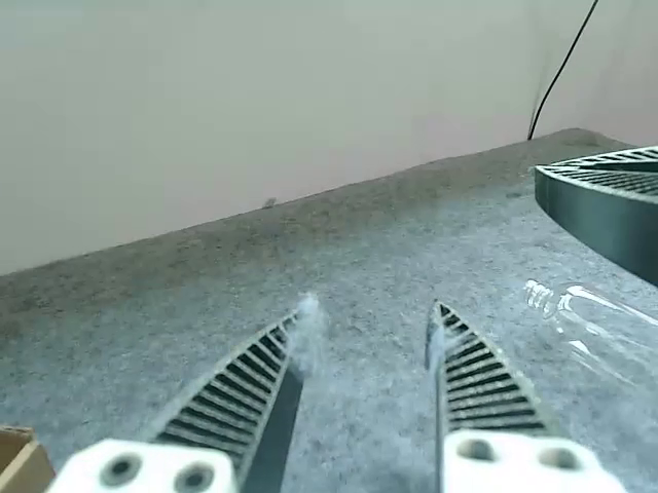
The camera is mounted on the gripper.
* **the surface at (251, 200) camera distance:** 47 cm
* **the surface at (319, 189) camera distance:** 51 cm
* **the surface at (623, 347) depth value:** 27 cm
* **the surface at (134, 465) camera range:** 8 cm
